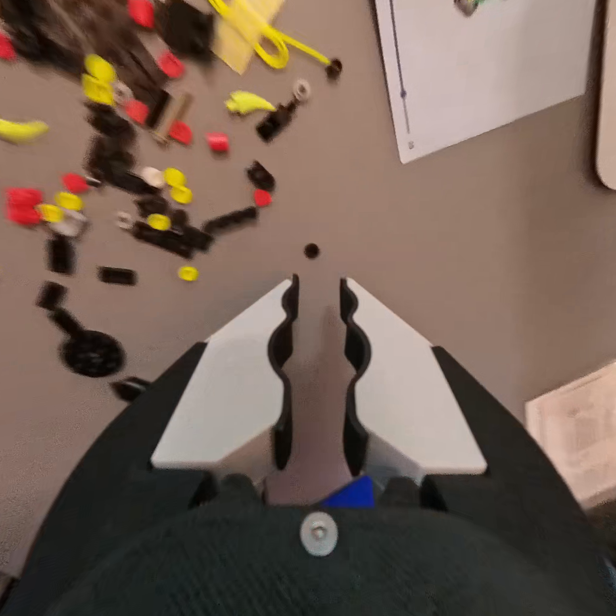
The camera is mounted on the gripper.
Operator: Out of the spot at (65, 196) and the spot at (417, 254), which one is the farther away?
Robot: spot at (417, 254)
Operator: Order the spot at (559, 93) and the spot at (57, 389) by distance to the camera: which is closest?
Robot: spot at (559, 93)
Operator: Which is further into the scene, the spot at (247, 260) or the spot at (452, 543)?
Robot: spot at (247, 260)
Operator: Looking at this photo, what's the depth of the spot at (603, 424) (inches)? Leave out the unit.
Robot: 12.3
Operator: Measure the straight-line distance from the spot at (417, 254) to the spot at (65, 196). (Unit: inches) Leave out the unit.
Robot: 7.3
